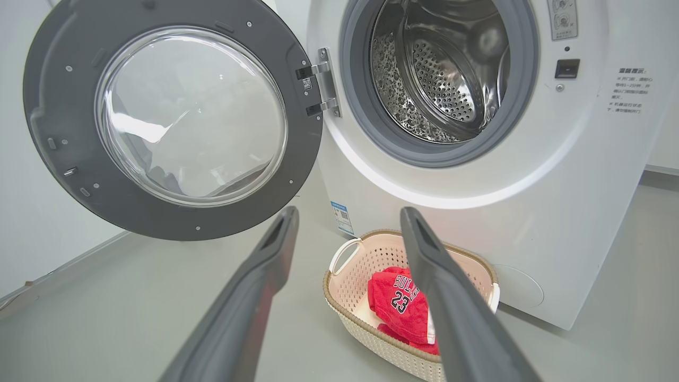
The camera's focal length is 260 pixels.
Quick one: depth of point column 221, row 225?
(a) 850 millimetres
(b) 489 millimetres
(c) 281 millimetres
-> b
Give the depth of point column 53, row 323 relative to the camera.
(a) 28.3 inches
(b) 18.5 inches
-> a
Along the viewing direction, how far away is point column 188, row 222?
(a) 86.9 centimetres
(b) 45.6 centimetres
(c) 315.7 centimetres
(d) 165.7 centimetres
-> b
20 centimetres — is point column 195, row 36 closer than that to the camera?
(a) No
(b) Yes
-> a
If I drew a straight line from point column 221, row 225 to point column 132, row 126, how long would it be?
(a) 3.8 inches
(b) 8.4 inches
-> b
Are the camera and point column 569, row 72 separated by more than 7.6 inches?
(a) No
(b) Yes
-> b
